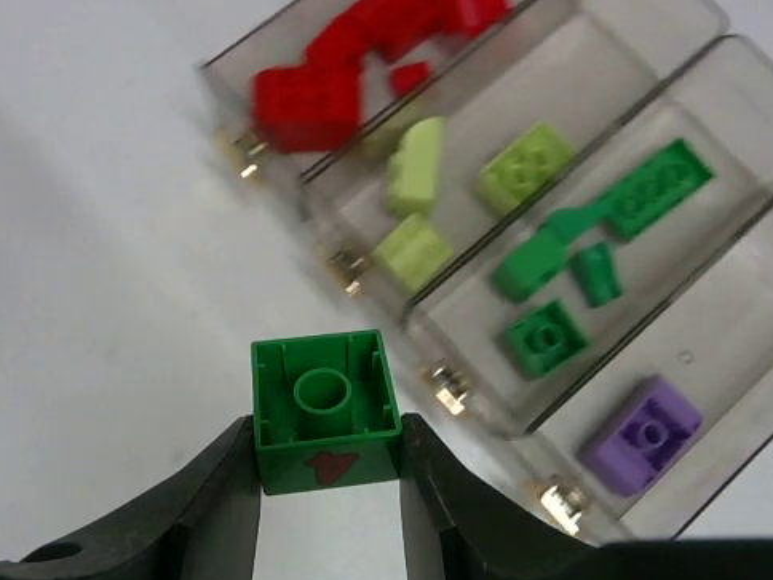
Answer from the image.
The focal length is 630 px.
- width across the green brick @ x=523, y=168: 2.8cm
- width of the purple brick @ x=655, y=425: 3.6cm
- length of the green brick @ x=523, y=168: 5.4cm
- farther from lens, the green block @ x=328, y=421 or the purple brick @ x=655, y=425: the purple brick
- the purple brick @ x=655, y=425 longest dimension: 6.0cm
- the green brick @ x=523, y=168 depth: 34.7cm
